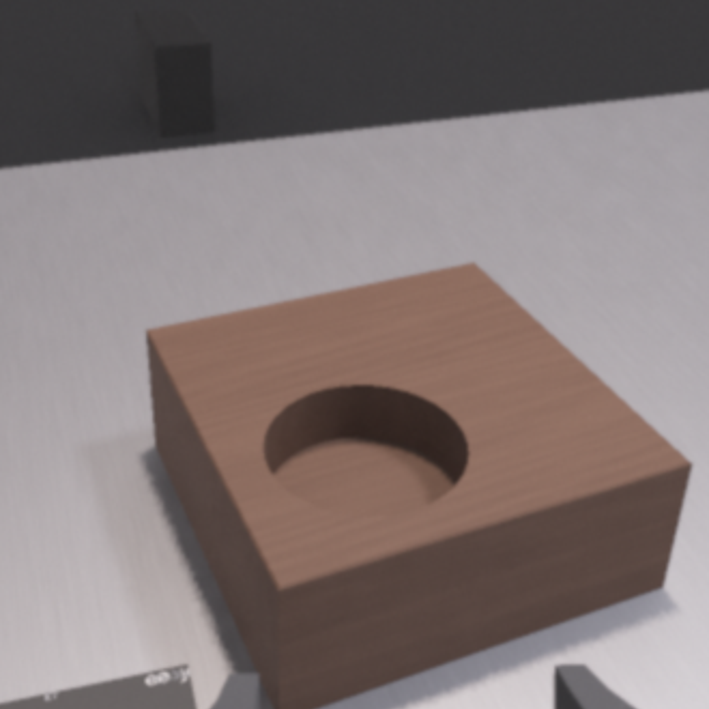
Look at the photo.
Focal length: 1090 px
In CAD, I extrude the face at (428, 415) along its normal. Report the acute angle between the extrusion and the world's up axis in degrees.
89
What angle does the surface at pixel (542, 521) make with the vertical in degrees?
1
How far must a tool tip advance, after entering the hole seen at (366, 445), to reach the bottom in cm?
1.6
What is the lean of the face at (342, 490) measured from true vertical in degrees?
90
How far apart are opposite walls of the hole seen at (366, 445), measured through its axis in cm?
4.6
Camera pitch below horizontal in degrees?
34
